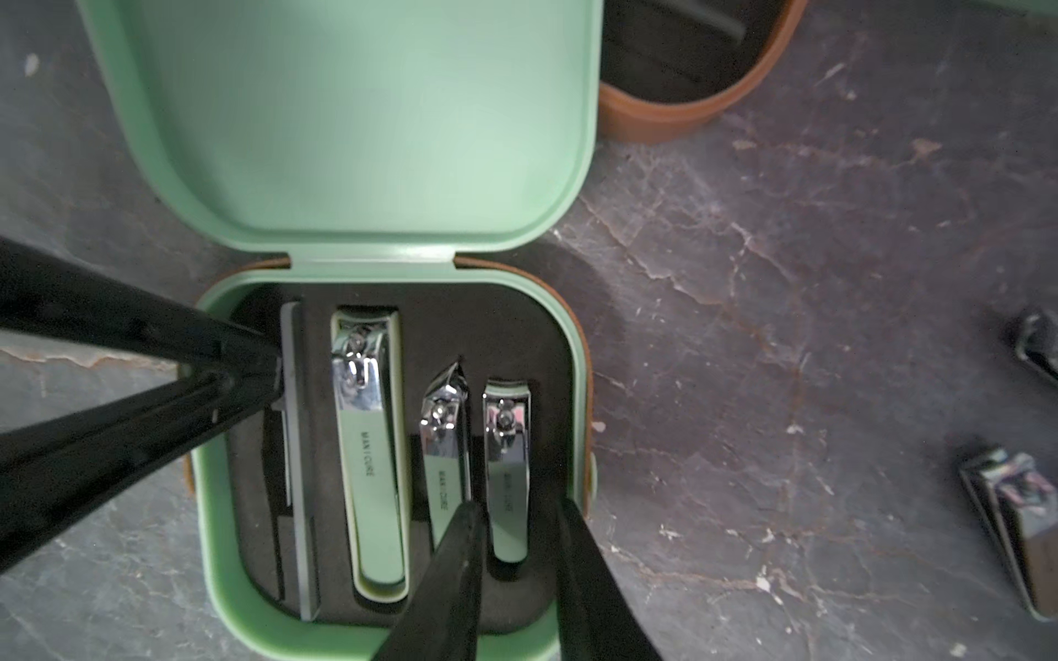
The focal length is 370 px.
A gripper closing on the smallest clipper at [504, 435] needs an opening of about 1.2 cm.
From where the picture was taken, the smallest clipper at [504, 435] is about 10.2 cm away.
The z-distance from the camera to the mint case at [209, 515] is 11.0 cm.
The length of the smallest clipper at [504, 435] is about 5.2 cm.
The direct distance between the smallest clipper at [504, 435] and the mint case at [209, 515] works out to 9.1 cm.
